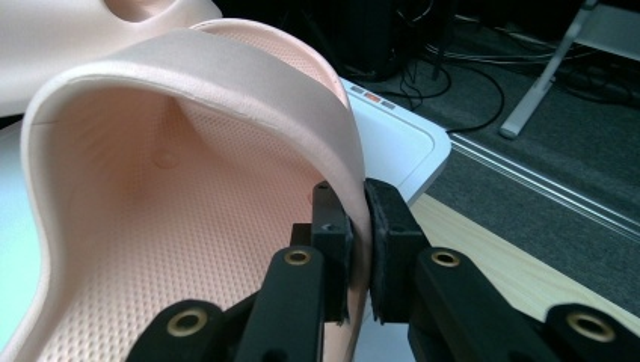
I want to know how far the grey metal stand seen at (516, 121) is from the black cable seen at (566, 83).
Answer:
435 millimetres
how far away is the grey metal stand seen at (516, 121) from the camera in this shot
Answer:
1349 millimetres
